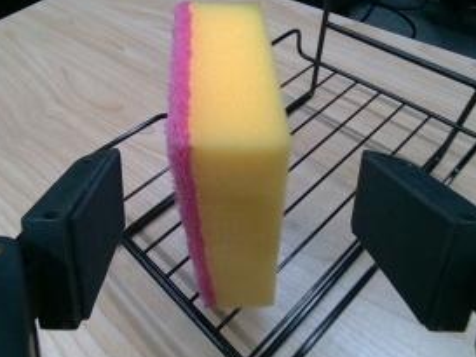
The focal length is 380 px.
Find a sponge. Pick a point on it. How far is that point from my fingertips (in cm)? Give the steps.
Where the fingertips would meet: pixel (238, 185), depth ≈ 11.2 cm
Sponge: pixel (229, 136), depth ≈ 8.7 cm
Ahead = object depth - fingertip depth = 8.7 - 11.2 = -2.5 cm
Right of the fingertips ≈ -0.4 cm
Down from the fingertips ≈ -1.3 cm
Straight-line distance = sqrt(ahead^2 + right^2 + down^2) = sqrt((-2.5)^2 + (-0.4)^2 + (-1.3)^2) = 2.8 cm
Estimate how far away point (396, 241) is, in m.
0.084
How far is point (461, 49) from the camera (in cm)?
138.6
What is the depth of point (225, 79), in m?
0.100
